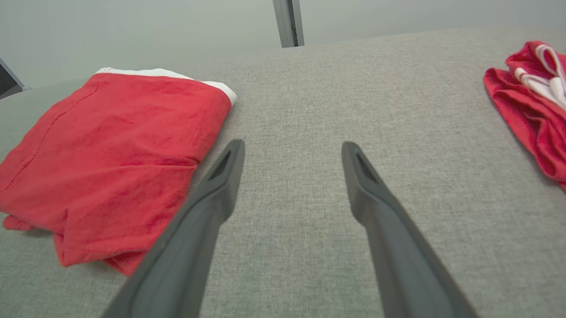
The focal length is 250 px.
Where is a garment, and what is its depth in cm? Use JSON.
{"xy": [88, 182], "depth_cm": 15.2}
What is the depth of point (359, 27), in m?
0.632
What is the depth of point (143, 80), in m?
0.228
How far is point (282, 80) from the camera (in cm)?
28.8
